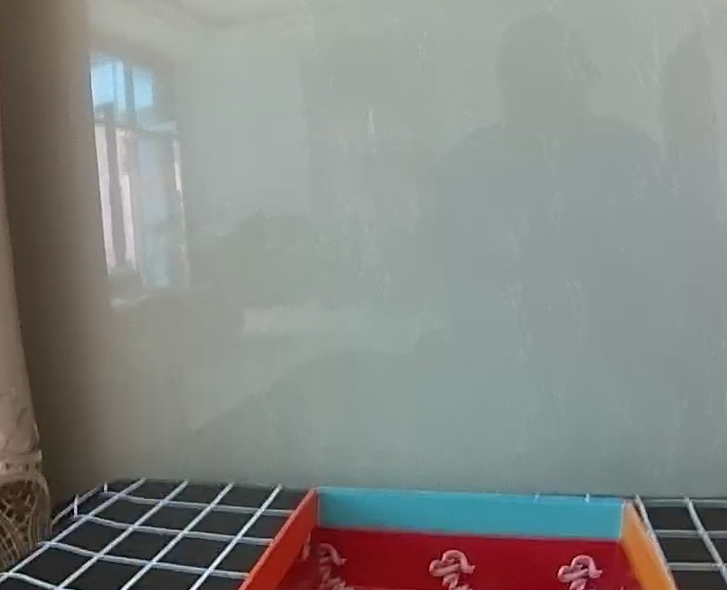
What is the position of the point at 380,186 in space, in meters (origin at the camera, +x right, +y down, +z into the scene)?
(0.015, -0.086, 0.527)

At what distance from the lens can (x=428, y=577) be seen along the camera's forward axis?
0.333 meters

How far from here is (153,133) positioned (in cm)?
55.7

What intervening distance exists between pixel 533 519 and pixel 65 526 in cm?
31.3

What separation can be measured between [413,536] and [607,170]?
1.049ft

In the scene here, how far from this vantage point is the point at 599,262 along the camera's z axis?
499mm

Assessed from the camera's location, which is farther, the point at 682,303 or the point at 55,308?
the point at 55,308

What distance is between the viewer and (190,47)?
547mm

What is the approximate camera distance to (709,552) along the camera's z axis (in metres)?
0.370

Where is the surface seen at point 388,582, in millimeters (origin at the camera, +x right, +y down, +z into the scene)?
(16, 152, 337)

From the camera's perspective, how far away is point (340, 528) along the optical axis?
33.9 cm

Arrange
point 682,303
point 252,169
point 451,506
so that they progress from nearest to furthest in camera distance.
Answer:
point 451,506 < point 682,303 < point 252,169

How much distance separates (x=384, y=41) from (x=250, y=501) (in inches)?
14.74

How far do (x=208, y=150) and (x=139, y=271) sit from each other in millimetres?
122

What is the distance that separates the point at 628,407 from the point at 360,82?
327 millimetres

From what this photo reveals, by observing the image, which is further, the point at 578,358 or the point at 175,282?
the point at 175,282

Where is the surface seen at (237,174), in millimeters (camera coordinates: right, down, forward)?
(-101, -102, 547)

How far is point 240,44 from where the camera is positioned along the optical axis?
21.21 inches

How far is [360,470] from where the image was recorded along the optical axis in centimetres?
54.2

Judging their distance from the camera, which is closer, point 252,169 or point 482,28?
point 482,28

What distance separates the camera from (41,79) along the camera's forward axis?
574mm

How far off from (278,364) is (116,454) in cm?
18.5

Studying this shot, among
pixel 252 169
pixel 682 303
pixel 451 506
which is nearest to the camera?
pixel 451 506
